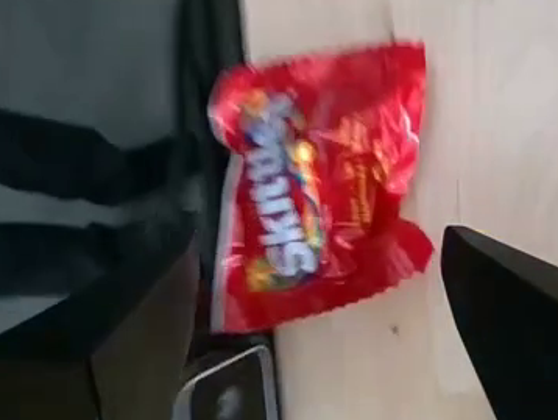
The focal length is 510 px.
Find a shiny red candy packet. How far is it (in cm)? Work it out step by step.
Position in the image: (315, 185)
Edges: (314, 54), (323, 310)
Size in the image = √((323 - 314)² + (310 - 54)²) = 256 px
Real size ≈ 7.8 cm
Depth = focal length · real size / size in the image = 510 · 7.8 / 256 = 15.5 cm
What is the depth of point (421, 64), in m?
0.147
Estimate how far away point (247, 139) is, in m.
0.162
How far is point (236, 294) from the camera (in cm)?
15.8
